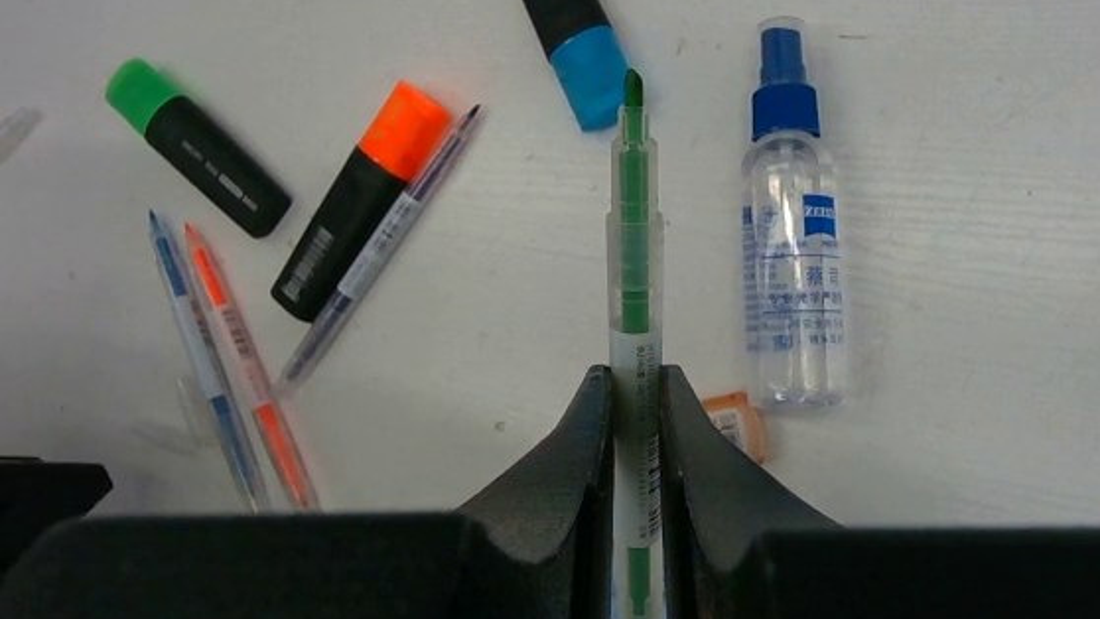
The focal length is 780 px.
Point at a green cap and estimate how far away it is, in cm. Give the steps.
Location: (138, 91)
Endpoints: (118, 112), (158, 74)
Size in the image = √((158 - 118)² + (112 - 74)²) = 55 px
Actual size ≈ 2.5 cm
Distance from the camera = focal length · actual size / size in the image = 780 · 2.5 / 55 = 35.5 cm
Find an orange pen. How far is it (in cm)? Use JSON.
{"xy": [273, 430], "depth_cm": 31.7}
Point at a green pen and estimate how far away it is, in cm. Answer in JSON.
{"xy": [633, 225], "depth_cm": 12.9}
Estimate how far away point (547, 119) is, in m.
0.30
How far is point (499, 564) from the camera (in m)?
0.04
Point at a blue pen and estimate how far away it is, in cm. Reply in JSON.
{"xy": [194, 332], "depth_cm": 33.1}
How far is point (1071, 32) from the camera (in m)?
0.26
